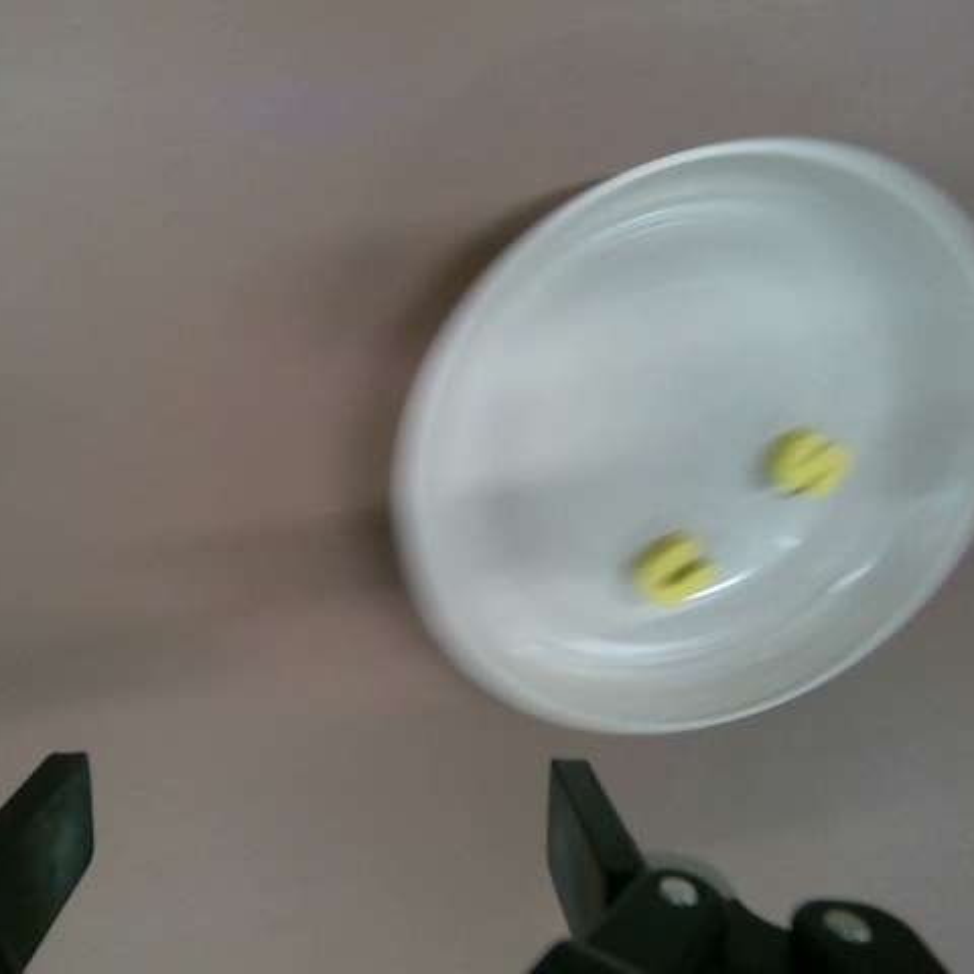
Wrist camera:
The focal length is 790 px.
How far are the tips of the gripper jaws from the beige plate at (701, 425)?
17.5 cm
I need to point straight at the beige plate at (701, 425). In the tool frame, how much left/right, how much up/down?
12.0 cm right; 7.0 cm up
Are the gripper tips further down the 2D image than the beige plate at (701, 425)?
yes
